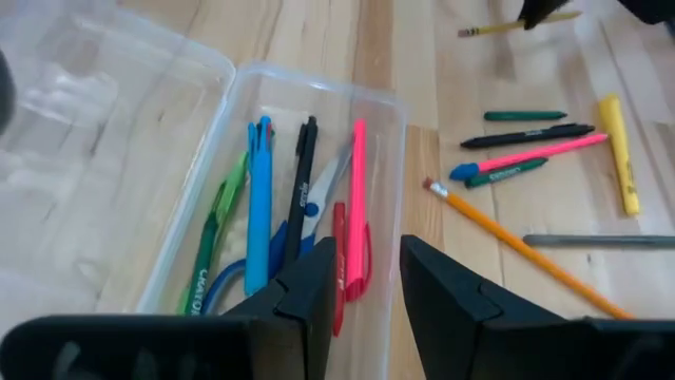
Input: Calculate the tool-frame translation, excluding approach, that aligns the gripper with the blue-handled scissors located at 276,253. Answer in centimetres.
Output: left 5.0, then down 5.3
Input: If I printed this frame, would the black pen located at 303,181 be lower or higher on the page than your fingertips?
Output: higher
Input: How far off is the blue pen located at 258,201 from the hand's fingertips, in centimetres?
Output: 12.8
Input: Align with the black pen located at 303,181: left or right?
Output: left
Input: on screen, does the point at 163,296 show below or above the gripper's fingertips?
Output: below
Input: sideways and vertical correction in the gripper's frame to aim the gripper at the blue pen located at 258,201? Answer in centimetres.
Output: left 6.3, then down 2.5
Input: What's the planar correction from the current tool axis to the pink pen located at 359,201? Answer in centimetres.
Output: right 0.3, then down 3.1
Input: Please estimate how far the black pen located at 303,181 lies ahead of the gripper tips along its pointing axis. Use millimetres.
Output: 131
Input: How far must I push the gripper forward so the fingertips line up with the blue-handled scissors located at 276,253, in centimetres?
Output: 9.1
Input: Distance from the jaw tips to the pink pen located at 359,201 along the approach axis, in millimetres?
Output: 127
